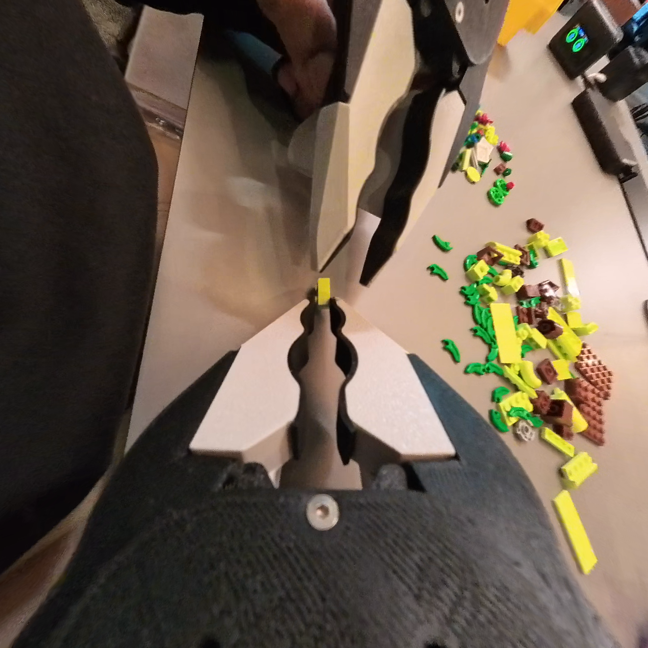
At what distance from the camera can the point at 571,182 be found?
35.0 centimetres

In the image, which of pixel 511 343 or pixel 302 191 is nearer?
pixel 302 191

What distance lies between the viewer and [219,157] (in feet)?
0.525

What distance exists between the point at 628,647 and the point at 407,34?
384 mm

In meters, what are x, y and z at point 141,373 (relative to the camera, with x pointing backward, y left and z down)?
(-0.118, 0.080, 0.022)

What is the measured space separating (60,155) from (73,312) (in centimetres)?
5.5

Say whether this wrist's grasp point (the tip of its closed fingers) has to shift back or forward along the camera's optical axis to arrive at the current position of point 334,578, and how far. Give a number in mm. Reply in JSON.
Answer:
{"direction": "back", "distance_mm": 110}

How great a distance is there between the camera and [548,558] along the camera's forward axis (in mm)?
47

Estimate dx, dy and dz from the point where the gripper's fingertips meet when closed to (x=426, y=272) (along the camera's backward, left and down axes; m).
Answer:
(-0.051, -0.077, -0.024)

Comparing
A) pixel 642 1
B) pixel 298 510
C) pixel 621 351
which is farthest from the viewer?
pixel 642 1

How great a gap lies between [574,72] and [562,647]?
28.29 inches

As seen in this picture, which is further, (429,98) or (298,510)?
(429,98)

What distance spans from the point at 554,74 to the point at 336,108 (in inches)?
22.97

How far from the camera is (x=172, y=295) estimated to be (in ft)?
0.430

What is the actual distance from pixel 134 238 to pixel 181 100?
0.556ft

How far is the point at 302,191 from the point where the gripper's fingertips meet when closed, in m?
0.078

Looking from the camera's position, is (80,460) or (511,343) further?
(511,343)

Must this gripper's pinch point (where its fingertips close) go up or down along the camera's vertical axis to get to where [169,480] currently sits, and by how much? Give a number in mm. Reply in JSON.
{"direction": "down", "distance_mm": 48}

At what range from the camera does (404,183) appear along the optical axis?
5.48 inches

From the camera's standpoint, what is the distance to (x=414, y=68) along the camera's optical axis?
0.110 metres

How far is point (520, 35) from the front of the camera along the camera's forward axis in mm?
415

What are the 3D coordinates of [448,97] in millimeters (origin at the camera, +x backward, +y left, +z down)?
(-128, -58, -107)

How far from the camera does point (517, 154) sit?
12.24 inches

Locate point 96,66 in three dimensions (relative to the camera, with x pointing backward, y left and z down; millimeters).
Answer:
(-110, 92, -104)

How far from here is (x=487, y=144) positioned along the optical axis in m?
0.278

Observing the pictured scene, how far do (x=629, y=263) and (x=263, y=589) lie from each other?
53.1cm

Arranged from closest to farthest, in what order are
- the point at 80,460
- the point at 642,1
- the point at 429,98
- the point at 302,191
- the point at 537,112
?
the point at 80,460 < the point at 429,98 < the point at 302,191 < the point at 537,112 < the point at 642,1
